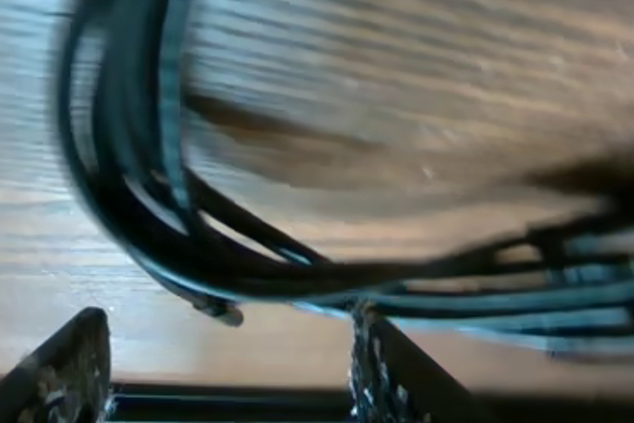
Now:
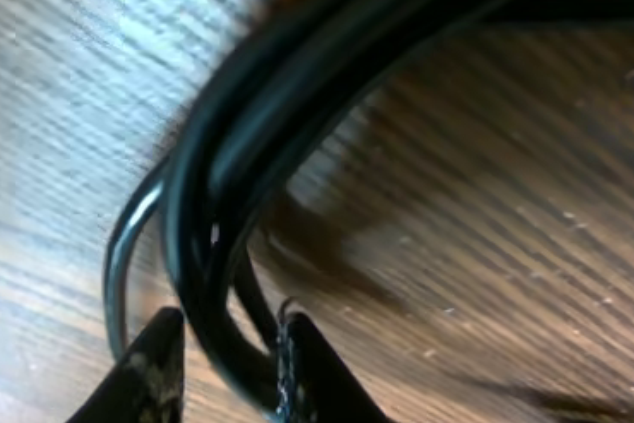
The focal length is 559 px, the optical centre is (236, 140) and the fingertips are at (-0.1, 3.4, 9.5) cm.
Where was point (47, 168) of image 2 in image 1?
[19, 145]
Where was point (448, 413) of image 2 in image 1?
[471, 220]
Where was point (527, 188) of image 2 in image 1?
out of view
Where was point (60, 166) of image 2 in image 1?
[29, 139]
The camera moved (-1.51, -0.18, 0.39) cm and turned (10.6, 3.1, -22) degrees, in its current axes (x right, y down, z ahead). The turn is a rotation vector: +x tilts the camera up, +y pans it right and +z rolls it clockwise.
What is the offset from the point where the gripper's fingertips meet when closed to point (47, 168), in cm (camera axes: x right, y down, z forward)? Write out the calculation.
Match in image 1: (19, 145)
Lens distortion: small
Without the rotation = (19, 145) rotated by (-10.6, -3.1, 22) degrees = (-23, 158)
Disparity in x = -23 − 47 = -70 px
Pixels from centre = -23 − 236 = -259 px
Depth = (focal length × move right − pixels from centre × move ahead) ÷ disparity = (559 × (-1.51) − (-259) × 0.39) ÷ (-70) = (-844.09 − (-101.01)) ÷ (-70) = -743.08 ÷ (-70) = 10.6 cm
Right of the camera = (x − centre x) × depth ÷ focal length = (47 − 236) × 10.6 ÷ 559 = -3.6 cm
Down from the camera = (y − centre y) × depth ÷ focal length = (168 − 140) × 10.6 ÷ 559 = 0.5 cm
Offset = (right, down, depth) − fingertips = (-3.6, 0.5, 10.6) − (-0.1, 3.4, 9.5) = (-3.5, -2.9, 1.1) cm
Is that point where the fingertips would close? no
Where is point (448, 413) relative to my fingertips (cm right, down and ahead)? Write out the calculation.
Match in image 1: (471, 220)
Lens distortion: small
Without the rotation = (471, 220) rotated by (-10.6, -3.1, 22) degrees = (381, 406)
Disparity in x = 381 − 448 = -67 px
Pixels from centre = 381 − 236 = 145 px
Depth = (focal length × move right − pixels from centre × move ahead) ÷ disparity = (559 × (-1.51) − 145 × 0.39) ÷ (-67) = (-844.09 − 56.55) ÷ (-67) = -900.64 ÷ (-67) = 13.4 cm
Right of the camera = (x − centre x) × depth ÷ focal length = (448 − 236) × 13.4 ÷ 559 = 5.1 cm
Down from the camera = (y − centre y) × depth ÷ focal length = (413 − 140) × 13.4 ÷ 559 = 6.5 cm
Offset = (right, down, depth) − fingertips = (5.1, 6.5, 13.4) − (-0.1, 3.4, 9.5) = (5.2, 3.1, 3.9) cm
Is that point where the fingertips would close? no
